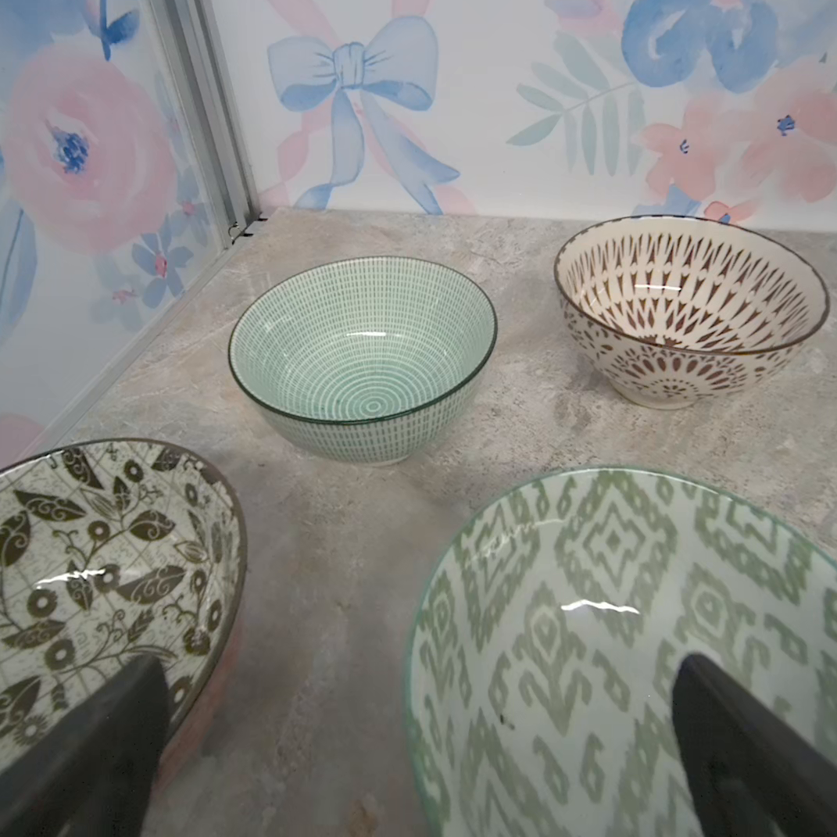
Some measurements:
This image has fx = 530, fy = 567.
need distance the brown-patterned bowl at (695, 304) to the green geometric bowl at (362, 346)
No need to be exact.
Between the brown-patterned bowl at (695, 304) and the green geometric bowl at (362, 346), the distance is 18 cm.
Not the length, the width: how wide is the brown-patterned bowl at (695, 304)? No need to be exact.
The brown-patterned bowl at (695, 304) measures 12 cm across.
For this image, determine the depth of the green geometric bowl at (362, 346). No need to be exact.
Along the camera's viewing axis, the green geometric bowl at (362, 346) is 27 cm out.
